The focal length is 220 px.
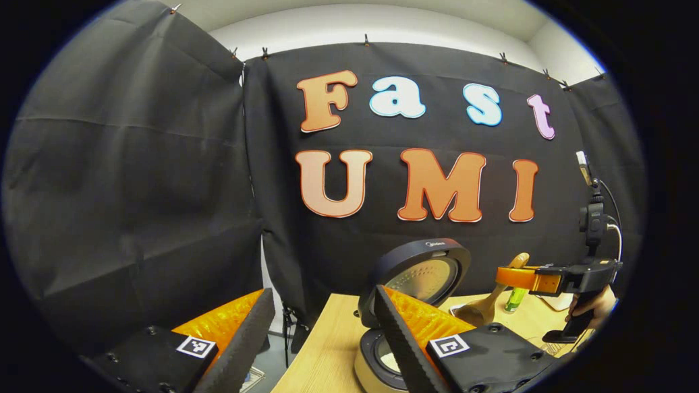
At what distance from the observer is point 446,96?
29.63 inches

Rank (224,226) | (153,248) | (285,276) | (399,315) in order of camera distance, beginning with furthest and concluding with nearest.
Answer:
(285,276), (224,226), (153,248), (399,315)

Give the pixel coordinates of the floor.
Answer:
[276,360]

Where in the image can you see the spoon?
[489,306]

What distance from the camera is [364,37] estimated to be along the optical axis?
825 millimetres

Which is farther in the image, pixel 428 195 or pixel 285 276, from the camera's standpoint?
pixel 285 276

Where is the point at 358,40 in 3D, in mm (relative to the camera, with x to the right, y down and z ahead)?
(80, -899, 831)

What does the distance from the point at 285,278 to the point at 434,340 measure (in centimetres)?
108.2

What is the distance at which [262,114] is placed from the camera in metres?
0.913

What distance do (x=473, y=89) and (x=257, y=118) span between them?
101.1 centimetres

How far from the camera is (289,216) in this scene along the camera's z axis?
98.4cm

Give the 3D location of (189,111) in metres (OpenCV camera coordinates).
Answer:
(-0.533, -0.338, 0.533)

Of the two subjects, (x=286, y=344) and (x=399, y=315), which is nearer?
(x=399, y=315)

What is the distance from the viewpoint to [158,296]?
0.333 metres

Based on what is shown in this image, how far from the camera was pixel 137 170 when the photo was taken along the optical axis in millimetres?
342

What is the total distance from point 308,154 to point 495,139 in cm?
80.9

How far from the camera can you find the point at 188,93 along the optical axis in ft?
1.691

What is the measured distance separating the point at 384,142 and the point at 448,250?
60.2 cm

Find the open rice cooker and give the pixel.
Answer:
(384,367)

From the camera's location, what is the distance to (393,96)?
79.9 cm
